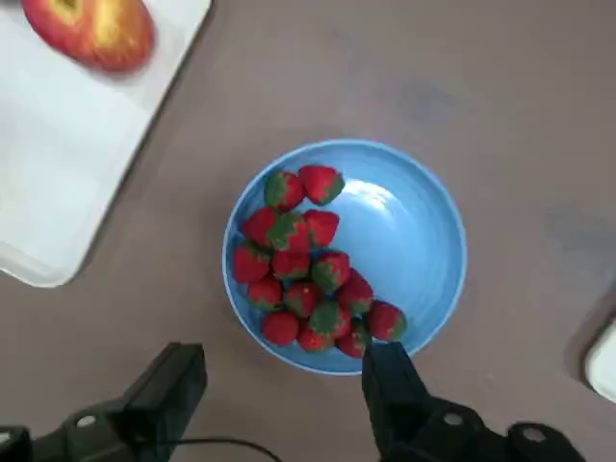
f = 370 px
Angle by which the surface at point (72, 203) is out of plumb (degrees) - 90 deg
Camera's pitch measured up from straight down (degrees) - 11 deg
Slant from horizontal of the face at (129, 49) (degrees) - 82 deg
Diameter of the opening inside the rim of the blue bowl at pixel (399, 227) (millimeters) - 190 millimeters
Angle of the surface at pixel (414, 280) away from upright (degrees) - 80 deg
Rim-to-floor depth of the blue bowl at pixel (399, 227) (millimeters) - 25 millimeters
